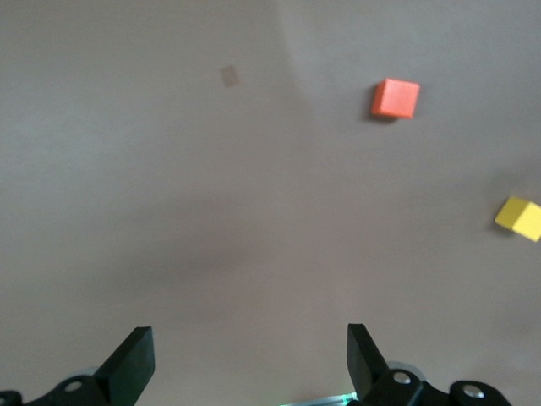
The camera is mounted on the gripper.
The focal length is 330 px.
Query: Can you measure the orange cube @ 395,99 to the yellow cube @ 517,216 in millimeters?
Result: 287 millimeters
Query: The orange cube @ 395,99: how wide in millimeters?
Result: 65 millimeters
